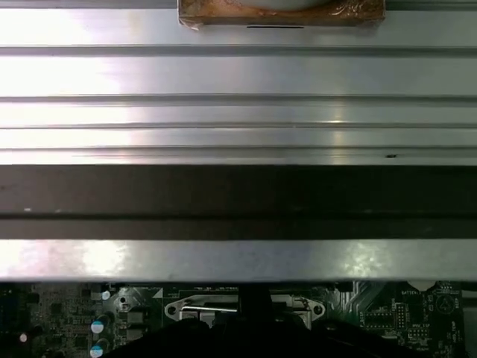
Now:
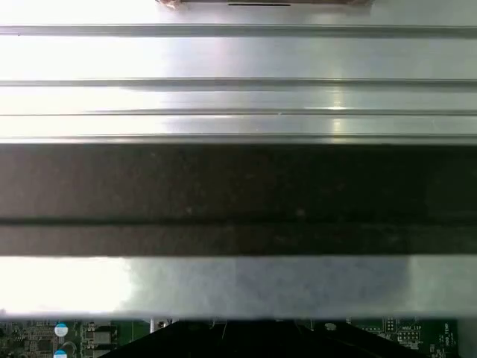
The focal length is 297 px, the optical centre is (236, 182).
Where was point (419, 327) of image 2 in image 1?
[428, 325]
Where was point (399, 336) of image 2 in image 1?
[409, 333]
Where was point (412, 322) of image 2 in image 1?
[422, 320]
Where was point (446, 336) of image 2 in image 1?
[453, 333]
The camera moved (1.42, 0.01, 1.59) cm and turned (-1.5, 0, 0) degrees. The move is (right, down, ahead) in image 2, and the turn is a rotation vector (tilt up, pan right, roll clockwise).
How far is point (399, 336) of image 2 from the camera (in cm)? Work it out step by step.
In image 1: (409, 333)
Lens distortion: small
Without the rotation = (409, 333) rotated by (1.5, 0, 0) degrees = (407, 323)
Shift in y = 323 - 336 = -13 px
Pixels from centre = 323 - 182 = 141 px
Depth = (focal length · move down - pixels from centre · move ahead) / shift = (297 · 0.01 - 141 · 1.59) / (-13) = (2.97 - 224.19) / (-13) = -221.22 / (-13) = 17.0 cm
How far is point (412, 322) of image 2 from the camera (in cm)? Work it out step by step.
In image 1: (422, 320)
Lens distortion: small
Without the rotation = (422, 320) rotated by (1.5, 0, 0) degrees = (420, 311)
Shift in y = 311 - 322 = -11 px
Pixels from centre = 311 - 182 = 129 px
Depth = (focal length · move down - pixels from centre · move ahead) / shift = (297 · 0.01 - 129 · 1.59) / (-11) = (2.97 - 205.11) / (-11) = -202.14 / (-11) = 18.4 cm
